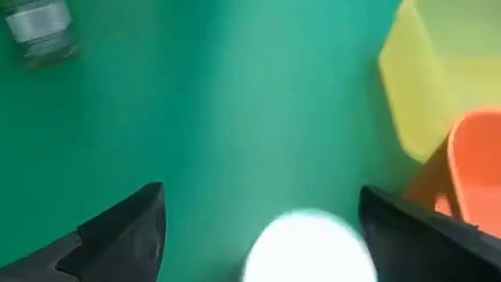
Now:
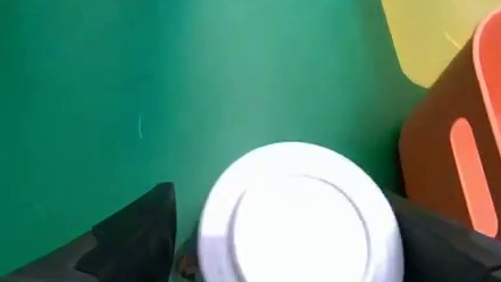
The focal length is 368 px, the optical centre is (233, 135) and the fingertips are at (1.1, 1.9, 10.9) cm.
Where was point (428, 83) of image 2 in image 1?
[424, 160]
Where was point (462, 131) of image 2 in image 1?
[443, 203]
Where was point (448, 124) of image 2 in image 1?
[434, 197]
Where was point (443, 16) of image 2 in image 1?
[433, 108]
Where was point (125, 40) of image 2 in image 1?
[168, 116]
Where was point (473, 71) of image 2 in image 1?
[446, 160]
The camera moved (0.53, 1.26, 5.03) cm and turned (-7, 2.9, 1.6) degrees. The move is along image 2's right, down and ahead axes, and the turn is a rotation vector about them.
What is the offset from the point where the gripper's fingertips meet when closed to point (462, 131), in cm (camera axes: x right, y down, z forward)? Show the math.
Match in image 1: (443, 203)
Lens distortion: small
With the camera's turn undone = (443, 203) rotated by (7, -2.9, -1.6) degrees = (417, 151)
Disparity in x = 417 - 462 = -45 px
Pixels from centre = 417 - 233 = 184 px
Depth = (focal length · move right - pixels from centre · move ahead) / disparity = (368 · 0.53 - 184 · 5.03) / (-45) = (195.04 - 925.52) / (-45) = -730.48 / (-45) = 16.2 cm
Right of the camera = (x - centre x) · depth / focal length = (462 - 233) · 16.2 / 368 = 10.1 cm
Down from the camera = (y - centre y) · depth / focal length = (131 - 135) · 16.2 / 368 = -0.2 cm
Offset = (right, down, depth) - fingertips = (10.1, -0.2, 16.2) - (1.1, 1.9, 10.9) = (9.0, -2.1, 5.3) cm
If I closed now, would that point be between the fingertips? no
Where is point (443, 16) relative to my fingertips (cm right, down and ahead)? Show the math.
Match in image 1: (433, 108)
Lens distortion: small
With the camera's turn undone = (433, 108) rotated by (7, -2.9, -1.6) degrees = (411, 58)
Disparity in y = 58 - 16 = 42 px
Pixels from centre = 58 - 135 = -77 px
Depth = (focal length · move down - pixels from centre · move ahead) / disparity = (368 · 1.26 - (-77) · 5.03) / 42 = (463.68 - (-387.31)) / 42 = 850.99 / 42 = 20.3 cm
Right of the camera = (x - centre x) · depth / focal length = (443 - 233) · 20.3 / 368 = 11.6 cm
Down from the camera = (y - centre y) · depth / focal length = (16 - 135) · 20.3 / 368 = -6.6 cm
Offset = (right, down, depth) - fingertips = (11.6, -6.6, 20.3) - (1.1, 1.9, 10.9) = (10.5, -8.5, 9.4) cm
If I closed now, would that point be between the fingertips? no
